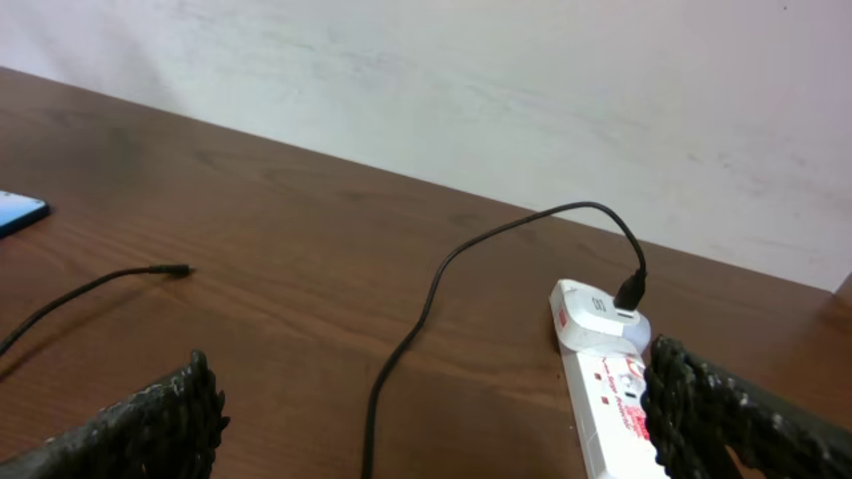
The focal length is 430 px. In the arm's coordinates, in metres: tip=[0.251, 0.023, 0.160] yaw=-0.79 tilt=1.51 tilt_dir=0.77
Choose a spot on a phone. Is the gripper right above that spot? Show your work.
Phone: pixel (24, 210)
Going straight down, the gripper lands: below the image
Error right in the image ≈ -0.312 m
Error up in the image ≈ 0.255 m
Image right, in the arm's axes = (cos(yaw), sin(yaw)) = (cos(-0.79), sin(-0.79)) = (0.704, -0.710)
Image up, in the arm's axes = (-sin(yaw), cos(yaw)) = (0.710, 0.704)
Move = error right · image right + error up · image up = -0.312 · (0.704, -0.710) + 0.255 · (0.710, 0.704) = (-0.039, 0.401) m
Goal = tip + move = (0.251, 0.023) + (-0.039, 0.401) = (0.212, 0.424) m
Distance to move = √((-0.039)² + 0.401²) = 0.403 m
Lined up (within 0.02 m)? 0.403 ≥ 0.02, so no
